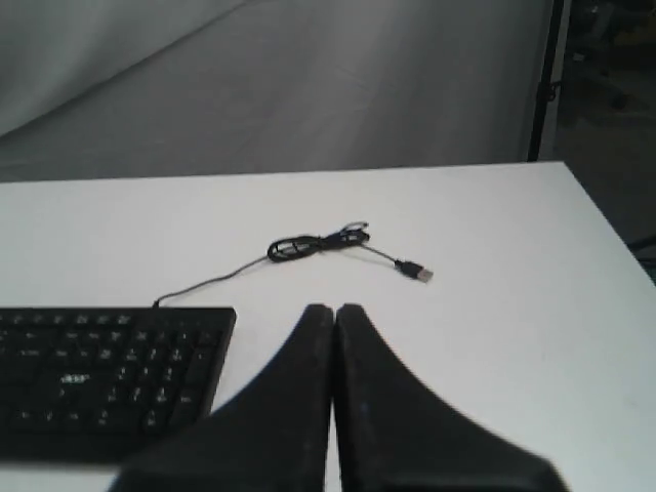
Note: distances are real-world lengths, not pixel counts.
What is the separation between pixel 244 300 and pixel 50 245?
0.881ft

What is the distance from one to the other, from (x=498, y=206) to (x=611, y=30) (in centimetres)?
237.0

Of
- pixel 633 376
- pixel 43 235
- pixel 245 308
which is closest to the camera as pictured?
pixel 633 376

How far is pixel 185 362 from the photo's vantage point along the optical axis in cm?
40.9

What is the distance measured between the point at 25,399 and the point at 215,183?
367 millimetres

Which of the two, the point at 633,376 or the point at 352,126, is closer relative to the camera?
the point at 633,376

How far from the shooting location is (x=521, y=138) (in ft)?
3.579

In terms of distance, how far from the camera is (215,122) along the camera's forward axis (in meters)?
1.111

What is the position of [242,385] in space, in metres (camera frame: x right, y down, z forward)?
(-0.069, 0.131, 0.412)

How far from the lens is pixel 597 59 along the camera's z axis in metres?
2.549

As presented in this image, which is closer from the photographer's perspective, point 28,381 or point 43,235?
point 28,381

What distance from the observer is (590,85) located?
8.953ft

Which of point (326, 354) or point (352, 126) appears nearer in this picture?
point (326, 354)

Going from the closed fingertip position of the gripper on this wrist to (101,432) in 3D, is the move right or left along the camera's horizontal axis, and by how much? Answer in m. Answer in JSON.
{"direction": "left", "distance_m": 0.163}

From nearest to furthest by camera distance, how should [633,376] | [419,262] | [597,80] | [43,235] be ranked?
1. [633,376]
2. [419,262]
3. [43,235]
4. [597,80]

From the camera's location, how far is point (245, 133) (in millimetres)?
1125

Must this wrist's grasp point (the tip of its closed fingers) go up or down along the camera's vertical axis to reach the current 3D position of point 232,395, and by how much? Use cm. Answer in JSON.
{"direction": "down", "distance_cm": 10.2}

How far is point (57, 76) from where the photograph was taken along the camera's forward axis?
1026mm

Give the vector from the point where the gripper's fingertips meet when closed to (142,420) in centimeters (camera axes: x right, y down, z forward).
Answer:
(-13.6, 10.9, 25.1)

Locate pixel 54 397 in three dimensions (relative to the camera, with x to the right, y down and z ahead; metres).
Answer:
(-0.210, 0.133, 0.393)

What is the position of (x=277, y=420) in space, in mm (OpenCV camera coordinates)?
(-7, 26, 67)

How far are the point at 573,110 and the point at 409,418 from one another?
278.6cm

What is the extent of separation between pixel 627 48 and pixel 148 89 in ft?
8.657

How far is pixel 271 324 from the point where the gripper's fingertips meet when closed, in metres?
0.355

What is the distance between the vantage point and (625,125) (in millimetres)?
2341

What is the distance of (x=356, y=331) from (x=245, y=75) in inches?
40.46

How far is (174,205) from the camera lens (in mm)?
655
